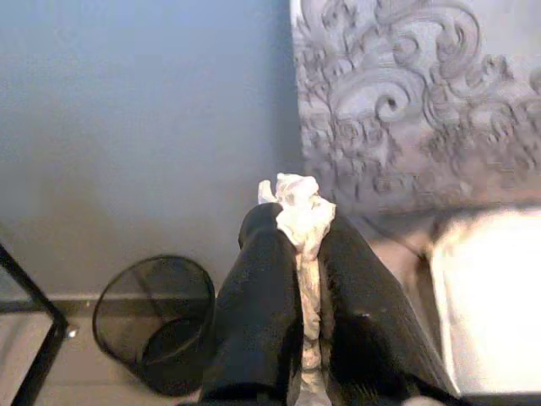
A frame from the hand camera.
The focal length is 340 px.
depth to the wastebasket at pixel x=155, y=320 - 32.8 inches
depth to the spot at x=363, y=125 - 12.4 inches
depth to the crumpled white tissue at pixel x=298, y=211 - 3.2 inches
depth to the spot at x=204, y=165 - 23.6 inches
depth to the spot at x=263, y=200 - 3.7 inches
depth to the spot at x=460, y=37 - 10.8 inches
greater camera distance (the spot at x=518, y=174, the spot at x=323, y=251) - The spot at x=518, y=174
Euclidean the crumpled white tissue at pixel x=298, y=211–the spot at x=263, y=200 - 0.7 inches
